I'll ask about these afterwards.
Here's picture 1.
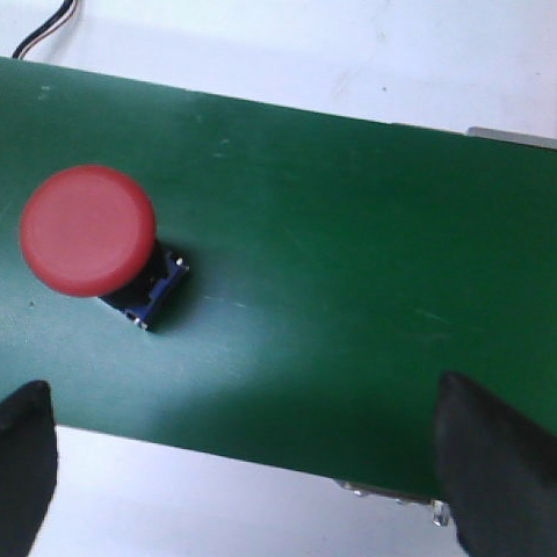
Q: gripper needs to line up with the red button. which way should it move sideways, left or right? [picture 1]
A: left
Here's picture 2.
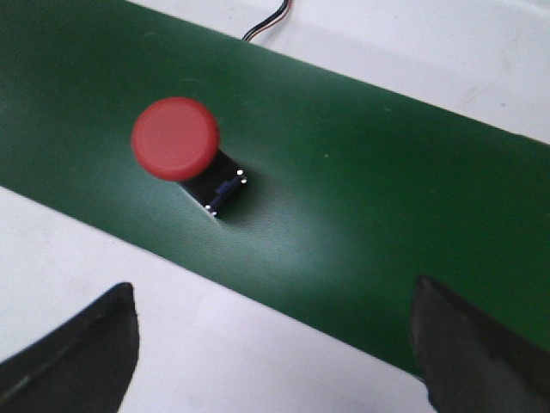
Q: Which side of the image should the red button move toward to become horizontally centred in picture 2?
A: right
